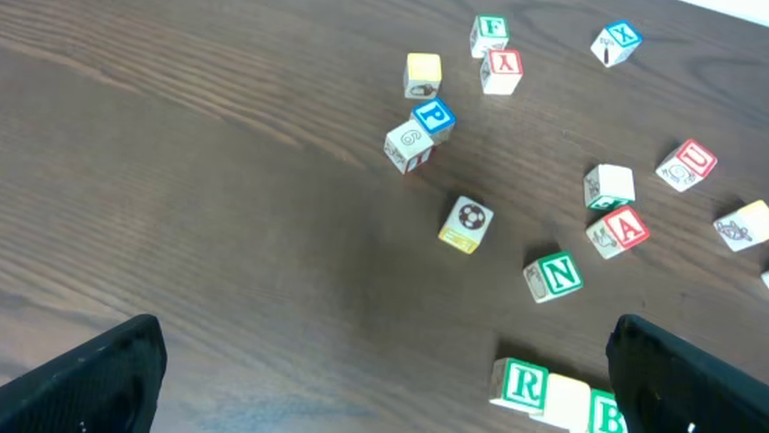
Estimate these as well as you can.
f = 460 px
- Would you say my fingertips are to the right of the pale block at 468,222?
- No
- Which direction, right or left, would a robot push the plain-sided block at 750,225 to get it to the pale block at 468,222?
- Left
